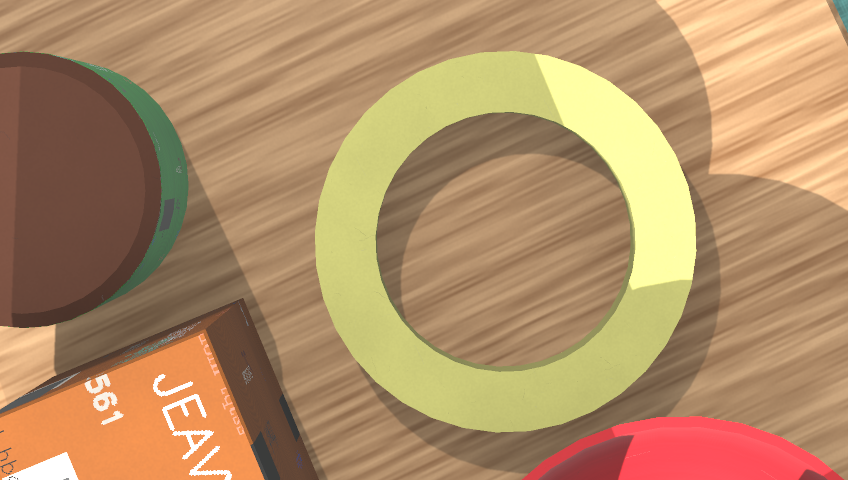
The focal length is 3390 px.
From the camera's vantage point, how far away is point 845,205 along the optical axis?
3.327 ft

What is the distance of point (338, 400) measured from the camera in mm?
1016

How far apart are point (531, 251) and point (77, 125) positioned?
170 mm

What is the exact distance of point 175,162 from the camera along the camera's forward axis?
0.966 m

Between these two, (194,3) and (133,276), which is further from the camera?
(194,3)

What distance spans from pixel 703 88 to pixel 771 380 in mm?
90

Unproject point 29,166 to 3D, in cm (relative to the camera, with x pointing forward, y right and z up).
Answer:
(90.4, -10.5, 2.0)

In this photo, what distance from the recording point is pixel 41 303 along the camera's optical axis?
905mm

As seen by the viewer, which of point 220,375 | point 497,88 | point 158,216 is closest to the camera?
point 220,375

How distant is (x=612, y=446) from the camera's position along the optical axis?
0.978 metres

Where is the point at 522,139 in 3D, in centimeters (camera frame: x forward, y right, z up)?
(101.4, 2.9, 3.0)

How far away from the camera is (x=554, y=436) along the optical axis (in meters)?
1.016

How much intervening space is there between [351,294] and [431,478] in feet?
0.215

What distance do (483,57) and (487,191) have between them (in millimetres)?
46

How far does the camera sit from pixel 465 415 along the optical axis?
3.254 feet

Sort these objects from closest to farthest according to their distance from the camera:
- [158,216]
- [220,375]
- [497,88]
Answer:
[220,375] < [158,216] < [497,88]

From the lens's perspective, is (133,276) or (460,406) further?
(460,406)

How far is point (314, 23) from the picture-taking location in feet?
3.323

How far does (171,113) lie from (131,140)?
0.110 meters

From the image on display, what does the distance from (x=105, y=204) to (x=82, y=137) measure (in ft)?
0.062

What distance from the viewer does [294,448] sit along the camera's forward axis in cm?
96.9

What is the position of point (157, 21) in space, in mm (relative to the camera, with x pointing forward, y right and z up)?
(1013, -80, 65)
